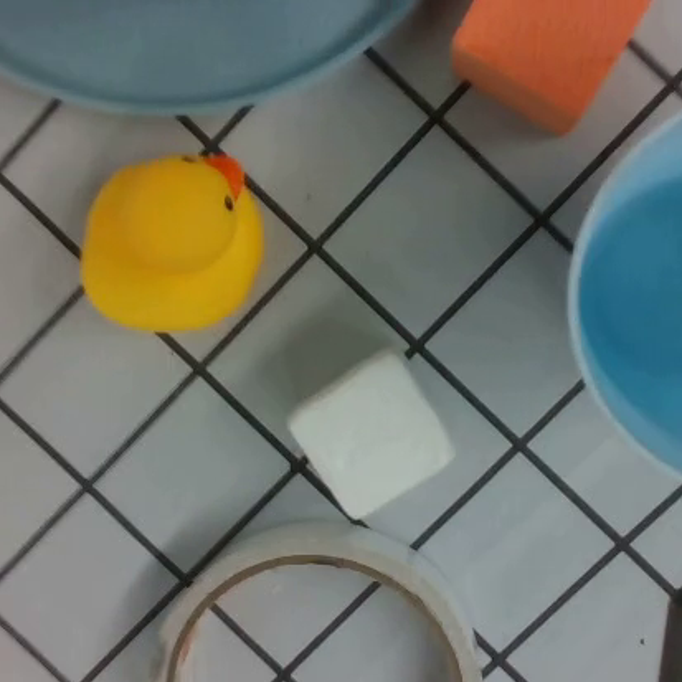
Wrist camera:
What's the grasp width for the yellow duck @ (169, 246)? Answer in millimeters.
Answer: roughly 48 millimeters
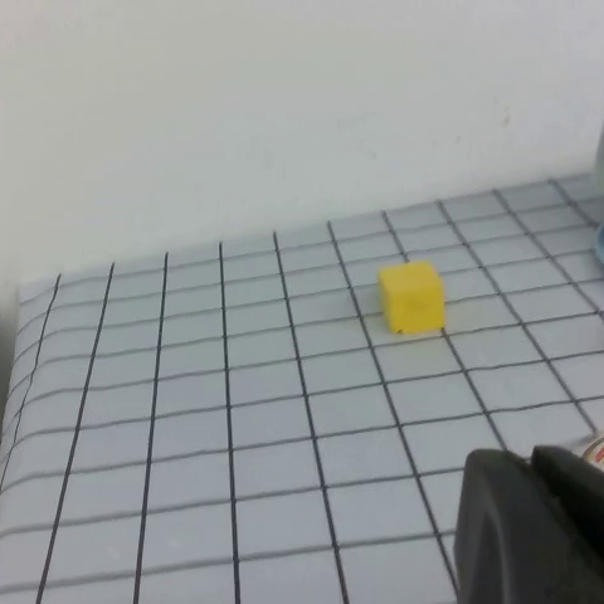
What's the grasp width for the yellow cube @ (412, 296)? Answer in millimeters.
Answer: roughly 40 millimeters
